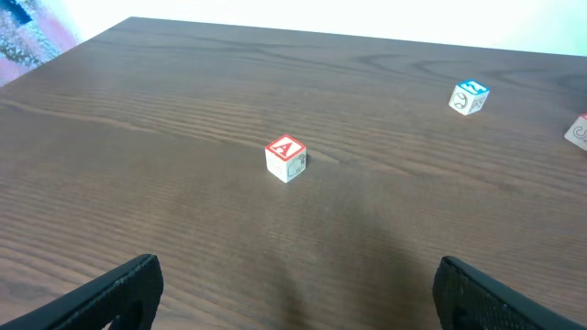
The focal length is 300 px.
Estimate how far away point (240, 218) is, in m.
0.269
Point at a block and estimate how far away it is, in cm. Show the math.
Position in the image: (286, 149)
Edge pixels: (269, 169), (304, 146)
Span in pixels = √((304 - 269)² + (169 - 146)²) = 42 px
Actual span ≈ 4.3 cm
Distance = focal length · actual span / span in pixels = 300 · 4.3 / 42 = 30.7 cm
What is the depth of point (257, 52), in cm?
50.9
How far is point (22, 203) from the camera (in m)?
0.285
